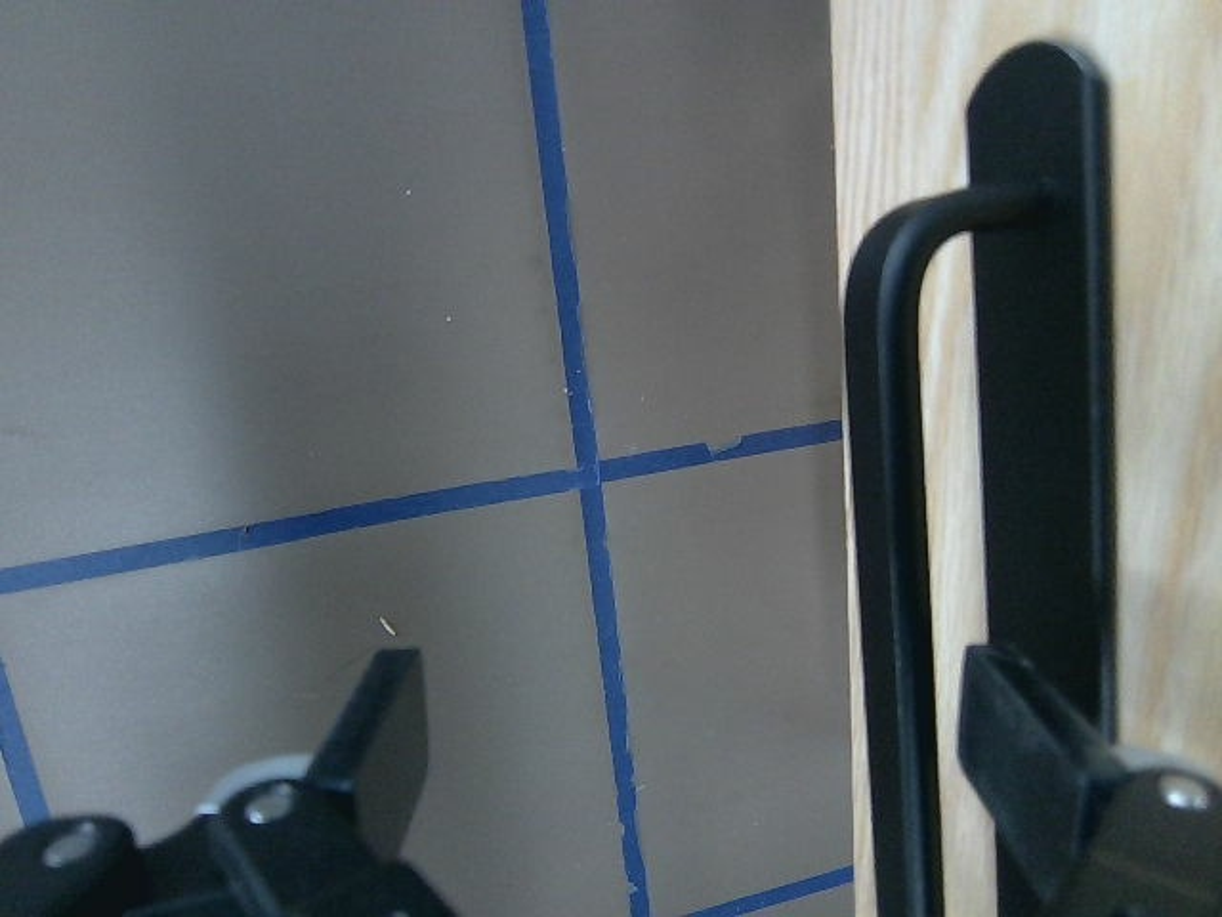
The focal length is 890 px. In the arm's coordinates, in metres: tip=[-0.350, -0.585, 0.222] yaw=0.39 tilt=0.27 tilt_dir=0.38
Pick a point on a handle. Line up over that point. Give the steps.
Handle: pixel (888, 572)
Going straight down, the gripper lands at: (524, 444)
Gap right in the image: about 0.026 m
Gap up in the image: about 0.024 m (measured parallel to the ground, though from here the point appears below the landing spot)
Image right, in the arm's axes = (cos(yaw), sin(yaw)) = (cos(0.39), sin(0.39)) = (0.925, 0.380)
Image up, in the arm's axes = (-sin(yaw), cos(yaw)) = (-0.380, 0.925)
Move = gap right * image right + gap up * image up = 0.026 * (0.925, 0.380) + 0.024 * (-0.380, 0.925) = (0.015, 0.032) m
Target = tip + move = (-0.350, -0.585) + (0.015, 0.032) = (-0.335, -0.553) m
Length of the move = sqrt(0.015^2 + 0.032^2) = 0.035 m
Already lined up (within 0.02 m)? 0.035 >= 0.02, so no
